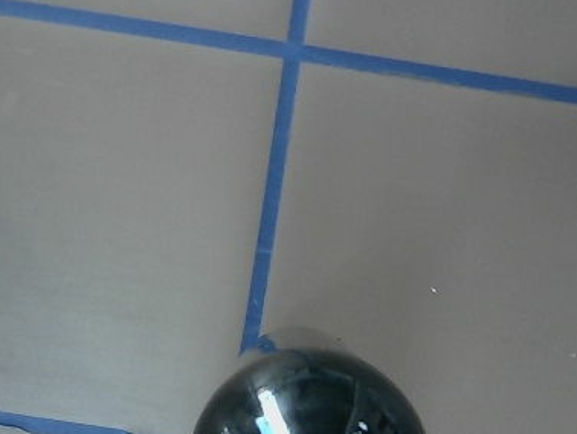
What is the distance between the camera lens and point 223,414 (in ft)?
0.665

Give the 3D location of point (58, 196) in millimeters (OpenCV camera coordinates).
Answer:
(-135, -12, 412)

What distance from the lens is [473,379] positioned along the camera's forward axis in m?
0.418

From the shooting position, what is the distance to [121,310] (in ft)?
1.346

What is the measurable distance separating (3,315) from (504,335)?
11.66 inches

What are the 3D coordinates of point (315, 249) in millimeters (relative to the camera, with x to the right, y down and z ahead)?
(16, 20, 417)

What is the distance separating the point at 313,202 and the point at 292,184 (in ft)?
0.054

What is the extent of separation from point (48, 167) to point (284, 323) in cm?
16.6

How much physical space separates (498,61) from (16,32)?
0.282m

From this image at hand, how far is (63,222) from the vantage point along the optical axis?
41.1 cm

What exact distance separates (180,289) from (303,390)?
0.737ft

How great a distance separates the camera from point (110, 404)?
40.7 cm

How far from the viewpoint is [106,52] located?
41.7 cm

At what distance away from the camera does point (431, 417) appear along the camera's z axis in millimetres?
415

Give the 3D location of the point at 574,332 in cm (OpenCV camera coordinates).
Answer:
(17.0, 6.9, 42.2)

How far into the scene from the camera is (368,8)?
42.6 cm

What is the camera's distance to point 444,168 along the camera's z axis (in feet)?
1.388

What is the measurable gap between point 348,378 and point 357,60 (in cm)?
26.0
